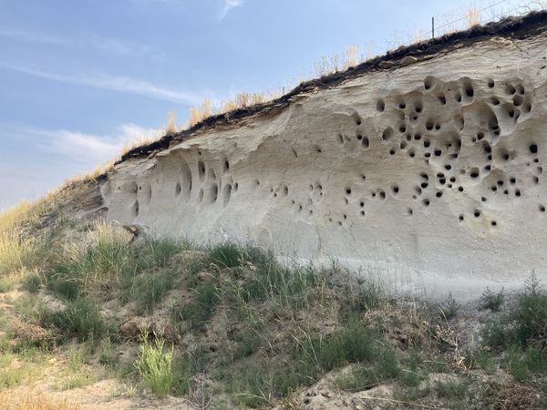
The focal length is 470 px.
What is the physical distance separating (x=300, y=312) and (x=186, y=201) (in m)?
6.66

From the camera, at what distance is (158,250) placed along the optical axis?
29.5 feet

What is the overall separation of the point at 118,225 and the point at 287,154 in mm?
4975

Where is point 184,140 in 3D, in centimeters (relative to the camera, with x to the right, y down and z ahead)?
(-220, -159, 1165)

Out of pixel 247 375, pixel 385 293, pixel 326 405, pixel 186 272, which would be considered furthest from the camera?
pixel 186 272

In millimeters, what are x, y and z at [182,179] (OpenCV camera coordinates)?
(-2320, -664, 12031)

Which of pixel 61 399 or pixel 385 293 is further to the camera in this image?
pixel 385 293

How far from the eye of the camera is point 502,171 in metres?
6.75

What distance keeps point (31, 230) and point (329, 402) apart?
42.1 feet

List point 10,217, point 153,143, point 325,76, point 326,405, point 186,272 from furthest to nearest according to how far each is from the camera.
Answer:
point 10,217, point 153,143, point 325,76, point 186,272, point 326,405

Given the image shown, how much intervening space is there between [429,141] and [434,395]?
450cm

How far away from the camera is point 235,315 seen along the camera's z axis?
625 centimetres

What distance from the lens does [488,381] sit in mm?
3979

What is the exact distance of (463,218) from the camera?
271 inches

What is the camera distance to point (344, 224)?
26.2ft

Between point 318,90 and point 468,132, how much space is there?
9.17 ft

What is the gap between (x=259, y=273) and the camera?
22.7 ft

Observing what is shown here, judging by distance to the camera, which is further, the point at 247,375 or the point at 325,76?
the point at 325,76

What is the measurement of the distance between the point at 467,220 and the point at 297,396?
395 centimetres

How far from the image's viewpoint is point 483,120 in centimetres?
702

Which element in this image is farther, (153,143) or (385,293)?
(153,143)

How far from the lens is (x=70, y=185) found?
1697cm

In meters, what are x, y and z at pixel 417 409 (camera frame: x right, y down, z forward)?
(1.17, 1.67, 3.84)
